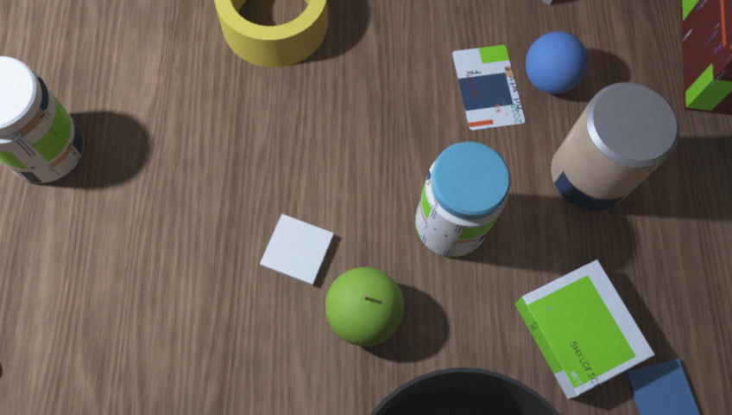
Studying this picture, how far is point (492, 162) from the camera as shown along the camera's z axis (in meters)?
0.549

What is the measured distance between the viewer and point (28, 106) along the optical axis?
556mm

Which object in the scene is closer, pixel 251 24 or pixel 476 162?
pixel 476 162

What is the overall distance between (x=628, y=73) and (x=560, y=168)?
146mm

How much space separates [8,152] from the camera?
58.2cm

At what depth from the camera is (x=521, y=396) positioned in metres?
0.531

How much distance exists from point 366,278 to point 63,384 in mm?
264

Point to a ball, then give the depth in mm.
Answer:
(557, 62), 650 mm

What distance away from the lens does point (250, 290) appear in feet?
2.048

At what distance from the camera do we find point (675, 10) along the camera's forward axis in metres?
0.735

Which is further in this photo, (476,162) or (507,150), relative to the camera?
(507,150)

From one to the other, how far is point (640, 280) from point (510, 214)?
12.6cm

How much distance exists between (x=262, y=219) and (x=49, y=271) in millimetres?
187

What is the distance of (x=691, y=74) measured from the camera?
68.8cm

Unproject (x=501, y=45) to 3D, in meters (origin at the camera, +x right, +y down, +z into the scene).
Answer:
(0.134, -0.159, 0.714)

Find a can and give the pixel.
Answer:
(615, 146)

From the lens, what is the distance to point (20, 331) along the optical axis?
60.6 cm

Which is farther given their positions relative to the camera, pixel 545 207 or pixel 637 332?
pixel 545 207

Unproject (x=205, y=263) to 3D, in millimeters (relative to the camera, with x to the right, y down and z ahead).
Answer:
(-140, 48, 631)
